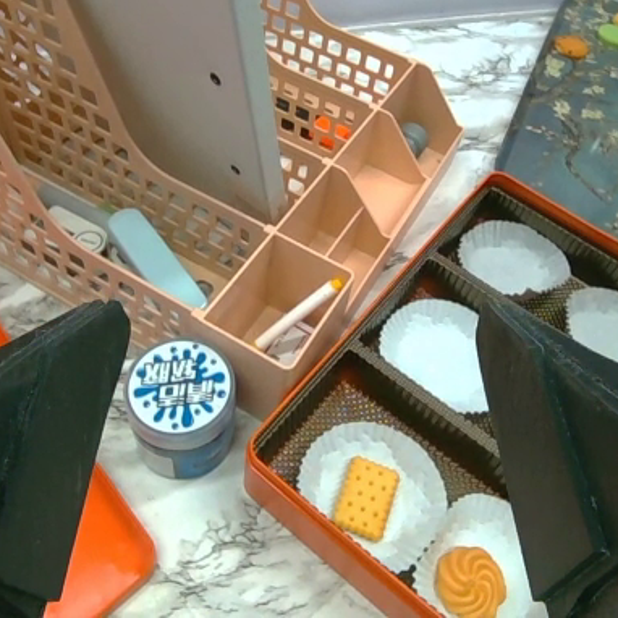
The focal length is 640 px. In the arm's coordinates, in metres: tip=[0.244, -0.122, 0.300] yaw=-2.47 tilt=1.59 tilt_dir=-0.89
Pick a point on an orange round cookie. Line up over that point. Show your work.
Orange round cookie: pixel (468, 581)
Spot straight below the gripper: (254, 594)
Gap right in the picture ≈ 0.124 m
Gap up in the picture ≈ 0.006 m
Picture right, in the arm's axes = (cos(yaw), sin(yaw)) = (cos(-2.47), sin(-2.47)) = (-0.783, -0.622)
Picture up, in the arm's axes = (-sin(yaw), cos(yaw)) = (0.622, -0.783)
Move = gap right × picture right + gap up × picture up = 0.124 × (-0.783, -0.622) + 0.006 × (0.622, -0.783) = (-0.093, -0.082) m
Goal = tip + move = (0.244, -0.122) + (-0.093, -0.082) = (0.151, -0.204) m
Length of the move = √((-0.093)² + (-0.082)²) = 0.124 m
Already lined up (within 0.02 m)? 0.124 ≥ 0.02, so no
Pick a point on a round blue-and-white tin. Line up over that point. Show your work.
Round blue-and-white tin: pixel (180, 392)
Spot straight below the gripper: (254, 594)
Gap right in the picture ≈ -0.052 m
Gap up in the picture ≈ 0.090 m
Picture right, in the arm's axes = (cos(yaw), sin(yaw)) = (cos(-2.47), sin(-2.47)) = (-0.783, -0.622)
Picture up, in the arm's axes = (-sin(yaw), cos(yaw)) = (0.622, -0.783)
Move = gap right × picture right + gap up × picture up = -0.052 × (-0.783, -0.622) + 0.090 × (0.622, -0.783) = (0.097, -0.038) m
Goal = tip + move = (0.244, -0.122) + (0.097, -0.038) = (0.341, -0.160) m
Length of the move = √(0.097² + (-0.038)²) = 0.104 m
Already lined up (within 0.02 m)? 0.104 ≥ 0.02, so no
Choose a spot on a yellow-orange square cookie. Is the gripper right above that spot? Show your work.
Yellow-orange square cookie: pixel (371, 484)
Spot straight below the gripper: (254, 594)
Gap right in the picture ≈ 0.069 m
Gap up in the picture ≈ 0.063 m
Picture right, in the arm's axes = (cos(yaw), sin(yaw)) = (cos(-2.47), sin(-2.47)) = (-0.783, -0.622)
Picture up, in the arm's axes = (-sin(yaw), cos(yaw)) = (0.622, -0.783)
Move = gap right × picture right + gap up × picture up = 0.069 × (-0.783, -0.622) + 0.063 × (0.622, -0.783) = (-0.015, -0.092) m
Goal = tip + move = (0.244, -0.122) + (-0.015, -0.092) = (0.229, -0.214) m
Length of the move = √((-0.015)² + (-0.092)²) = 0.093 m
Lined up (within 0.02 m)? 0.093 ≥ 0.02, so no
